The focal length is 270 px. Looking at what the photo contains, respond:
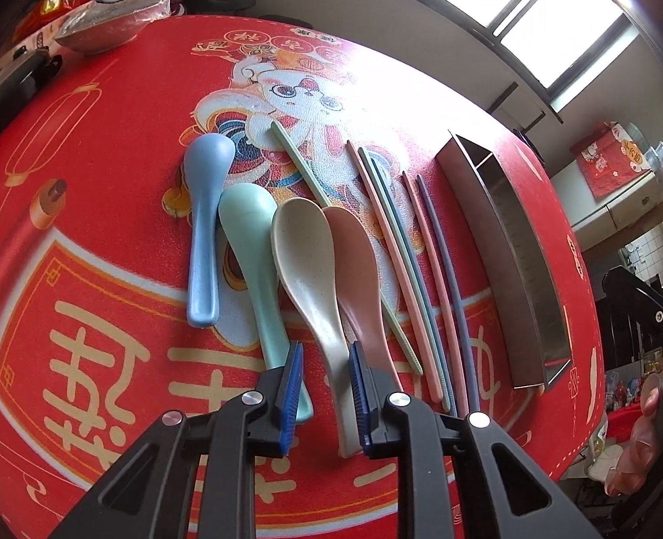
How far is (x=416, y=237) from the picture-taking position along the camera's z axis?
8.25 inches

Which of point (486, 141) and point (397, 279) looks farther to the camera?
point (486, 141)

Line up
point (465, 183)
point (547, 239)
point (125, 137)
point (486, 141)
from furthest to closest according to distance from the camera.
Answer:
point (486, 141), point (547, 239), point (465, 183), point (125, 137)

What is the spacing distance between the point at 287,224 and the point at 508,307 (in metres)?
0.205

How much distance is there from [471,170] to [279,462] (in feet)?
0.953

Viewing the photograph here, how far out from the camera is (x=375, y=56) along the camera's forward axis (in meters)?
0.394

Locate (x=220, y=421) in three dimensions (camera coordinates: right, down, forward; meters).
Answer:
(-0.032, 0.044, 0.063)

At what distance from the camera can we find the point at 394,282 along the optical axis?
18.3 cm

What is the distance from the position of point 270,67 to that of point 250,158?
0.175 metres

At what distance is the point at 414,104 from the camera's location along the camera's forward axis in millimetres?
336

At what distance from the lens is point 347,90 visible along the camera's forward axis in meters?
0.278

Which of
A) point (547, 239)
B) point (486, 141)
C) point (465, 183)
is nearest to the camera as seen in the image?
point (465, 183)

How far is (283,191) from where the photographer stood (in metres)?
0.179

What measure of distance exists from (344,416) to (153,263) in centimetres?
13.1

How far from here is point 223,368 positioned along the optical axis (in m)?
0.122

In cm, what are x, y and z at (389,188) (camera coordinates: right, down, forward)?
(4.8, -6.7, 21.0)

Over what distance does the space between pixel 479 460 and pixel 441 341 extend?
0.139 meters

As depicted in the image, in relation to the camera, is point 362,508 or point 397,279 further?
point 397,279

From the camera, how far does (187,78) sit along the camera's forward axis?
196 millimetres

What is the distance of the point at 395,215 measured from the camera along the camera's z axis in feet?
0.662

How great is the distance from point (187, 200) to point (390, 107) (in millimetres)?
281

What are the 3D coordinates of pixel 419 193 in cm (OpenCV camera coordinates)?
(8.4, -7.2, 23.7)
